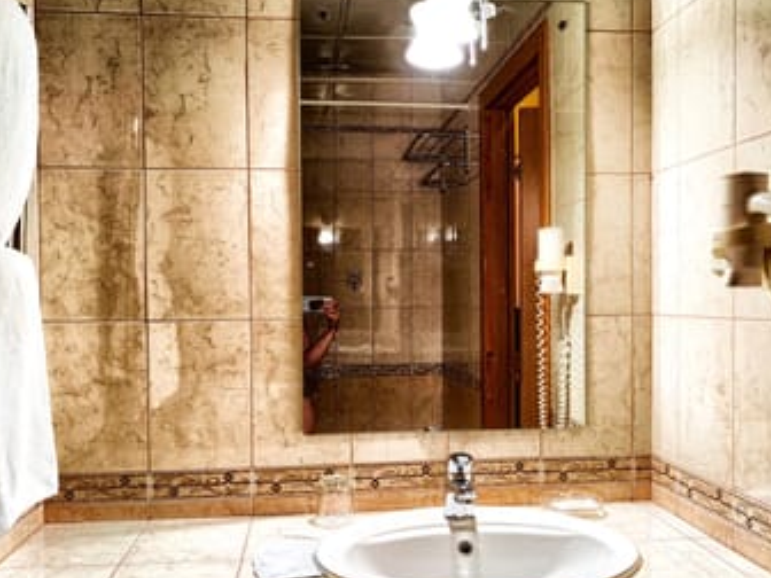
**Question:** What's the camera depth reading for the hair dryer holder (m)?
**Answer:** 1.5

